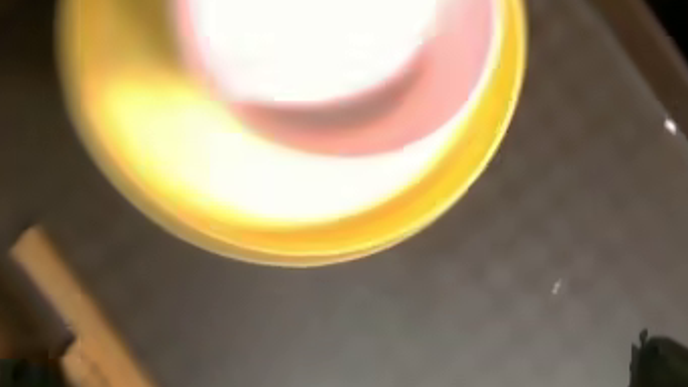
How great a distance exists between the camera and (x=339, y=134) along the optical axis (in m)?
0.24

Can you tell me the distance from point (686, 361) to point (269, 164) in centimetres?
20.5

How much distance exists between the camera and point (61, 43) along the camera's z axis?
0.849 feet

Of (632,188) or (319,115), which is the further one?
(632,188)

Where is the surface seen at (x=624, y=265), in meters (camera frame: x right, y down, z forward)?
(0.127, 0.032, 0.300)

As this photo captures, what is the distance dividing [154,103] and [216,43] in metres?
0.04

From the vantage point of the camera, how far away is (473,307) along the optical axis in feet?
0.95

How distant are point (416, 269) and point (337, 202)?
0.04 metres

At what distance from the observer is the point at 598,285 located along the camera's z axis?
0.30 meters

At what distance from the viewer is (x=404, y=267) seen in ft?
0.94

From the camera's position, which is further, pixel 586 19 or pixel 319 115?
pixel 586 19

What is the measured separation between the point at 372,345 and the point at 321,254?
48 millimetres

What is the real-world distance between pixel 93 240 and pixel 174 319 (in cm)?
4.5

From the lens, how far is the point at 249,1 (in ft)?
0.78

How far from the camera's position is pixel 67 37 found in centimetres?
25.2

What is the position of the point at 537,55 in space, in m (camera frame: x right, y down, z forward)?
(0.088, -0.063, 0.295)

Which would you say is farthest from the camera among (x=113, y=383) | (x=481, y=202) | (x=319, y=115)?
(x=481, y=202)

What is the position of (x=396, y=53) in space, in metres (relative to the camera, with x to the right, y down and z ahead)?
(0.020, -0.054, 0.247)

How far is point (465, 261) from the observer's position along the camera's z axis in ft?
0.95

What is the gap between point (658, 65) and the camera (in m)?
0.30

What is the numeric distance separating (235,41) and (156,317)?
0.12 m

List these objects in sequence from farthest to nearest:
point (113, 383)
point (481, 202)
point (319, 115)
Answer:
point (481, 202) > point (113, 383) > point (319, 115)
